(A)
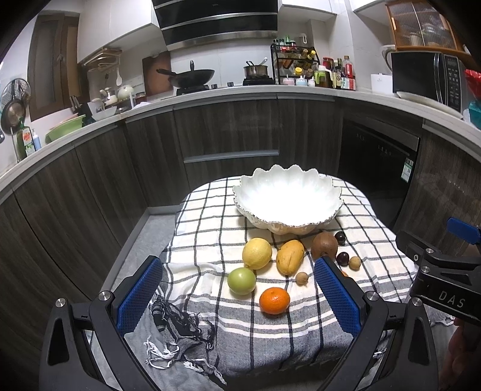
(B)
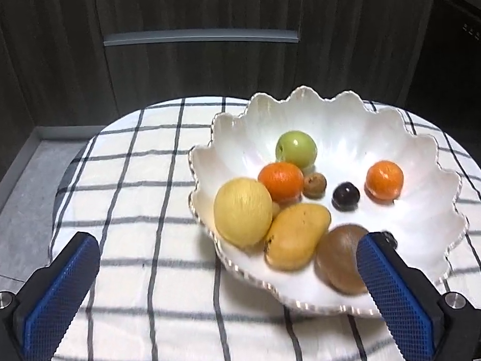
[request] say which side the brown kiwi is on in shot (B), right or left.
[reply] Right.
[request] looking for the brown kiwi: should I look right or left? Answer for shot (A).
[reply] Right.
